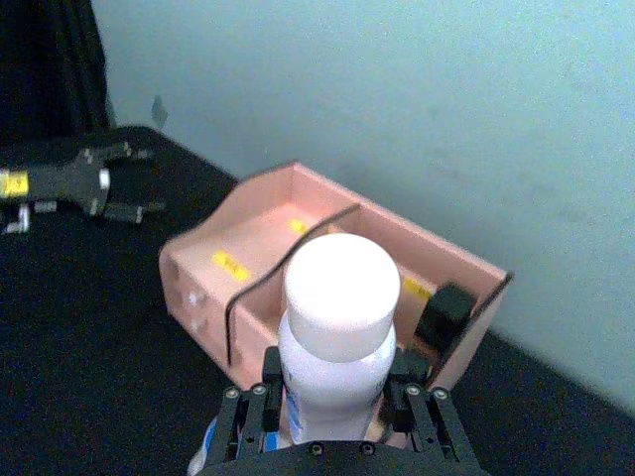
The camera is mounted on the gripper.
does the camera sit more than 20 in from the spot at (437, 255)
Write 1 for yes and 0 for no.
0
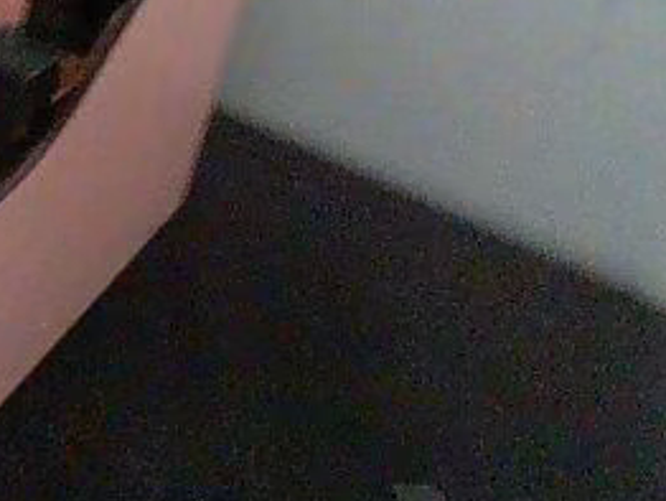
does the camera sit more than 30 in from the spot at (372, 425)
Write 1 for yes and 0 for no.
0
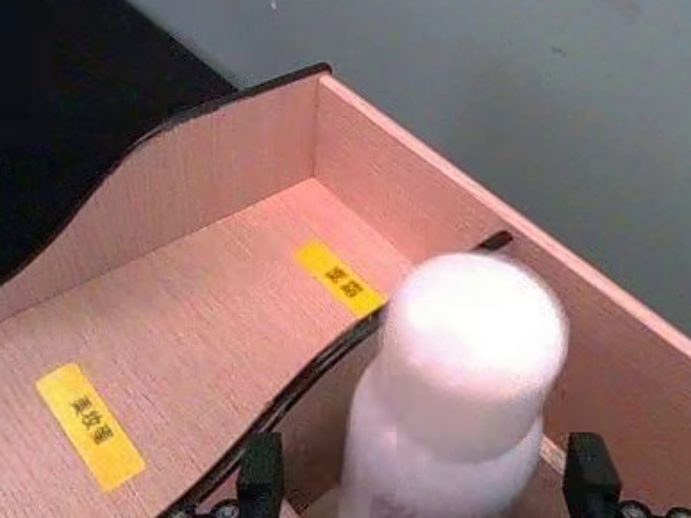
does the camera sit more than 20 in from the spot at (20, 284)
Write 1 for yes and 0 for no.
0
